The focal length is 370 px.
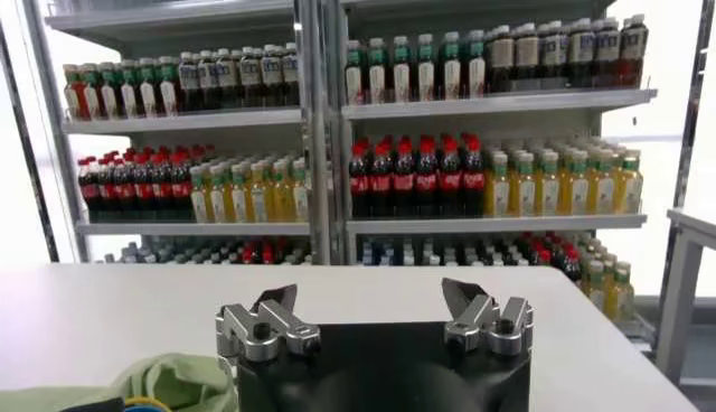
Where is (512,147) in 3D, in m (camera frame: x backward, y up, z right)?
(-1.252, 0.214, 0.511)

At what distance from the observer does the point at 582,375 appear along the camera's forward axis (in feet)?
1.255

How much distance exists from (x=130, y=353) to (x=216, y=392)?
150mm

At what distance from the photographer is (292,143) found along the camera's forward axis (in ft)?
4.902

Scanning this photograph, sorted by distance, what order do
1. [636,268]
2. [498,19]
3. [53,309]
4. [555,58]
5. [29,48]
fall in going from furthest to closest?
[29,48] → [636,268] → [498,19] → [555,58] → [53,309]

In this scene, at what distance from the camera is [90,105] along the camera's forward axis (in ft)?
4.220

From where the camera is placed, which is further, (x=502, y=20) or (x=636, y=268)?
(x=636, y=268)

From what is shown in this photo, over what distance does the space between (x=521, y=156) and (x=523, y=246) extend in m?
0.342

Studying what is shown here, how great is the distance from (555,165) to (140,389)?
1.115 metres

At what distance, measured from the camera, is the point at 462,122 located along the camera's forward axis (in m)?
1.400

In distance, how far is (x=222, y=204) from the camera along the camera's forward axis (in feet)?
4.136

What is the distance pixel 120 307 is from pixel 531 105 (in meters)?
1.101

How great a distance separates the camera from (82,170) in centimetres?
131.5

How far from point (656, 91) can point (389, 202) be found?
0.804 m

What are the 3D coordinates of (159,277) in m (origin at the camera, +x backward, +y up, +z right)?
(-0.669, -0.120, -0.367)

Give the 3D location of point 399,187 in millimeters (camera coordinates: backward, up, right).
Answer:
(-1173, 72, 120)

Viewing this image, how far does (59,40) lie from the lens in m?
1.928

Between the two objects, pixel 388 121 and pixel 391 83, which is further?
pixel 388 121

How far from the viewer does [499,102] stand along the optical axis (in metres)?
1.079

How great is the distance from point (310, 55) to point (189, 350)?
32.22 inches

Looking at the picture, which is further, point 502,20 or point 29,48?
point 29,48

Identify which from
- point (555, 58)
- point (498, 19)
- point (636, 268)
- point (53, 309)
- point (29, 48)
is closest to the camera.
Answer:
point (53, 309)

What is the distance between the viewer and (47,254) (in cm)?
219.8
